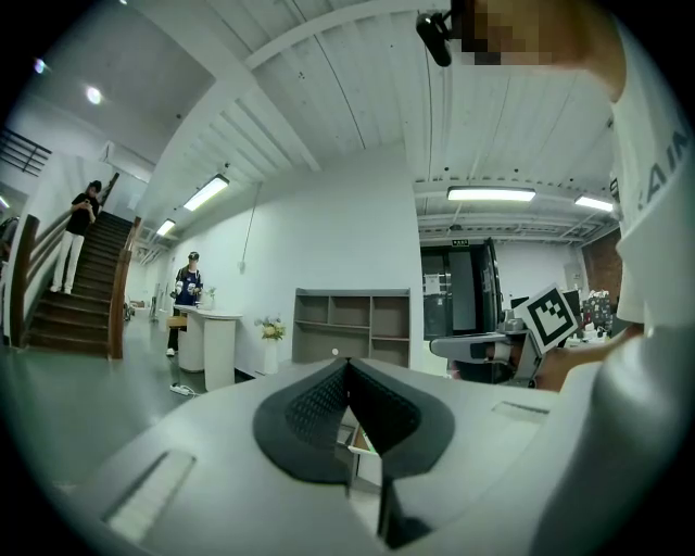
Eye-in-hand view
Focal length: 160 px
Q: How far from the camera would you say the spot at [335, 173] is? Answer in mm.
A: Close to 1582 millimetres.
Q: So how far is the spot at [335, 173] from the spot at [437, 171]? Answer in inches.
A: Estimated: 50.9 inches.
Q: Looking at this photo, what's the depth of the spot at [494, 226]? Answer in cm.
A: About 255.3 centimetres.
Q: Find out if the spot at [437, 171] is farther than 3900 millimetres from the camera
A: no
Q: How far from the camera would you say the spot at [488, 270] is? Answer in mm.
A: Close to 2655 millimetres.
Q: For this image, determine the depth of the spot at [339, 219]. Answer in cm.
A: I'd say 143.0 centimetres.
